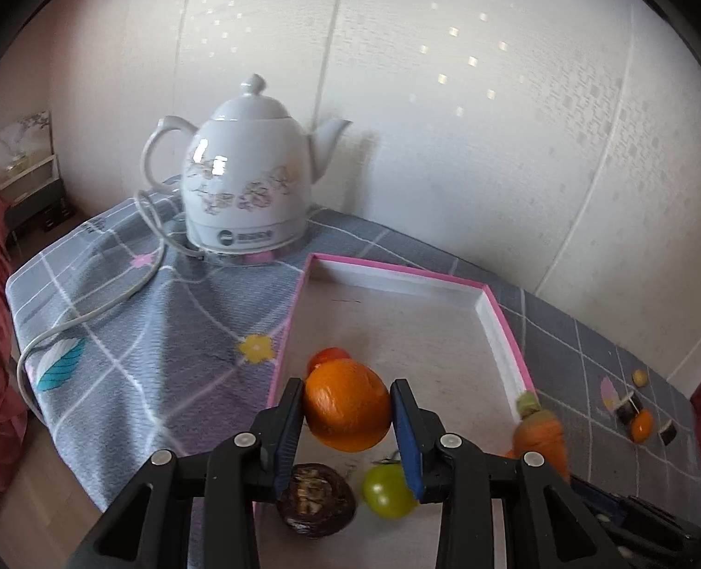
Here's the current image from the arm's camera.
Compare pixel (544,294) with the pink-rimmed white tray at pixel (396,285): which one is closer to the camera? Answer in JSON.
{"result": "pink-rimmed white tray at pixel (396,285)"}
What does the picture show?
A black gripper holds an orange fruit over a shallow box with other produce in it, with a white kettle behind on a cloth-covered table.
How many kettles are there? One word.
One
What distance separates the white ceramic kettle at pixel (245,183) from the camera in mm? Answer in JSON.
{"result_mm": 241}
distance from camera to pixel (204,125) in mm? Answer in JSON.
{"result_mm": 232}
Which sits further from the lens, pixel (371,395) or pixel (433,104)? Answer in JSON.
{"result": "pixel (433,104)"}
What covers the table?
A grey-blue checked tablecloth
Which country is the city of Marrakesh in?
Morocco
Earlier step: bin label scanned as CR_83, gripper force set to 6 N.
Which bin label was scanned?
The scanned bin label was CR_83.
